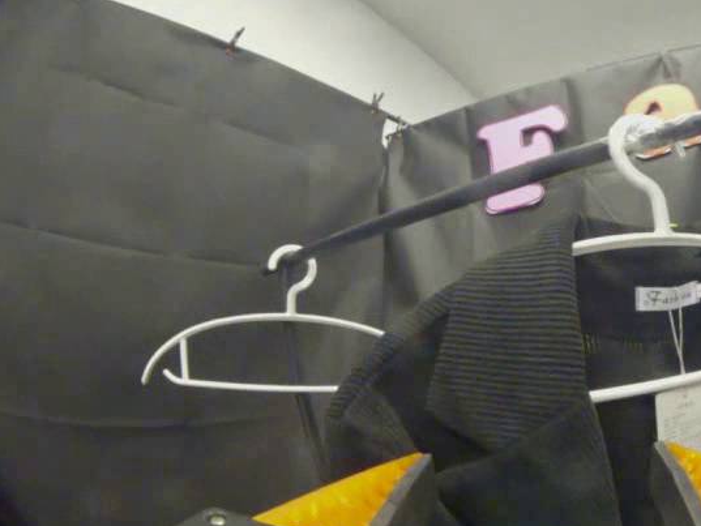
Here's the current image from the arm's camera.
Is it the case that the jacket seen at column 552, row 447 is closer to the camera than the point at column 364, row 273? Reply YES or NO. YES
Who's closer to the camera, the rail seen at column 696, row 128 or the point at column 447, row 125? the rail seen at column 696, row 128
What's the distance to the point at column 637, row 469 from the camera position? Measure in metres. 0.175 m
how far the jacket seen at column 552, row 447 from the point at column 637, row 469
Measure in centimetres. 9.3 cm
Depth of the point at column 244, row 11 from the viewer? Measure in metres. 1.714 m
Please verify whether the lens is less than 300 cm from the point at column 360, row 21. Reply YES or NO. YES
